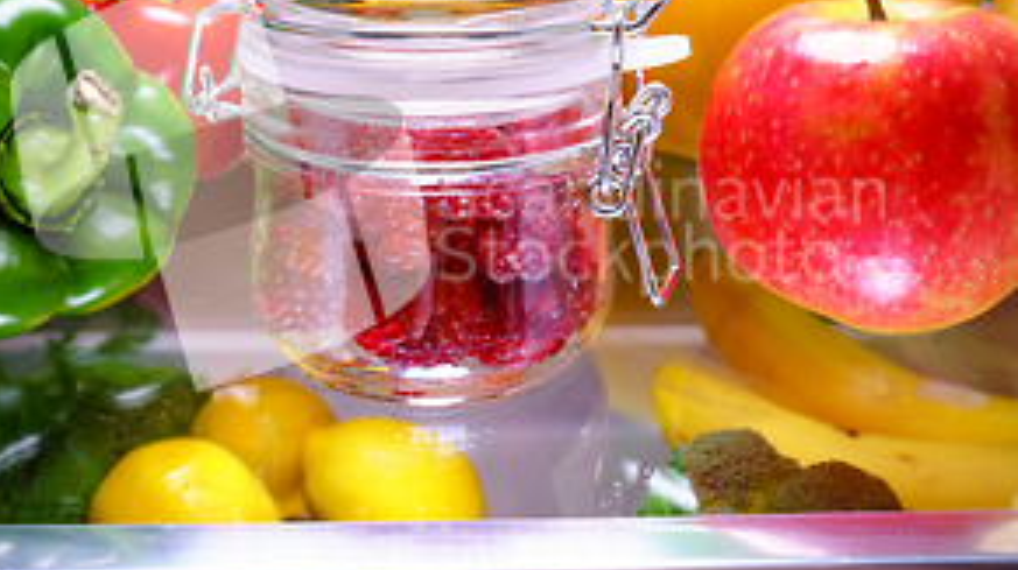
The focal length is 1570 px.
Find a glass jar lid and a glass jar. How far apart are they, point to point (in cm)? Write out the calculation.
Glass jar lid: at (439, 22), depth ≈ 35.9 cm
Glass jar: at (439, 162), depth ≈ 37.0 cm
Gap in the image plane ≈ 3.2 cm
Depth gap = 37.0 - 35.9 = 1.1 cm
Total distance = √(gap in the image plane² + depth gap²) = √(3.2² + 1.1²) = 3.4 cm
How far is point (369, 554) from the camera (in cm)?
34.4
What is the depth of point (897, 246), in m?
0.409
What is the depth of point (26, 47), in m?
0.421
